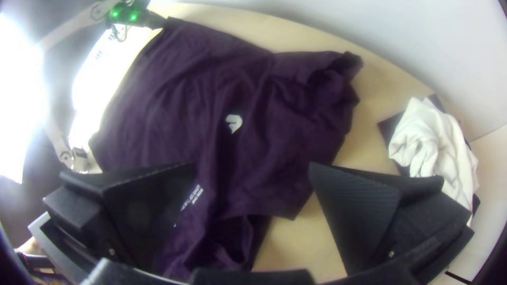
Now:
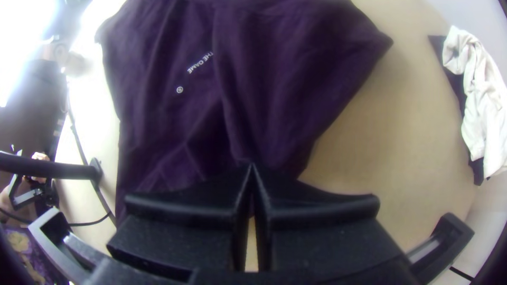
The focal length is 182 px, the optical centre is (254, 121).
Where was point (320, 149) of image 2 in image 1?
[261, 250]
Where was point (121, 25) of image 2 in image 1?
[109, 134]
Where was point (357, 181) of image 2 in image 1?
[289, 265]
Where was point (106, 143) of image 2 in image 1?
hidden
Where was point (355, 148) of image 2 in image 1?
[286, 248]
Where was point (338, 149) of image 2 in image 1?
[273, 249]
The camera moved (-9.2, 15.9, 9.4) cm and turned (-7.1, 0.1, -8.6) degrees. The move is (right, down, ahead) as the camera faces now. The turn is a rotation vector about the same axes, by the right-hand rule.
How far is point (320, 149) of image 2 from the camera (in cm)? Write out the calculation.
Match in image 1: (261, 250)
Lens distortion: too large to triangulate
Depth by eye ≈ 18.7 cm
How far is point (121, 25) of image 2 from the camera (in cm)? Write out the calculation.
Match in image 1: (109, 134)
Lens distortion: too large to triangulate
Depth by eye ≈ 30.4 cm
